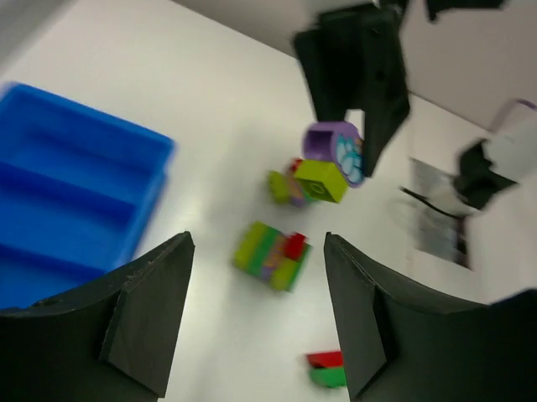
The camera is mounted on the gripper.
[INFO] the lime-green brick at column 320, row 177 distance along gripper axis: 9.6 centimetres
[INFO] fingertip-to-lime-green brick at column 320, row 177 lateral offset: 4.5 centimetres to the right
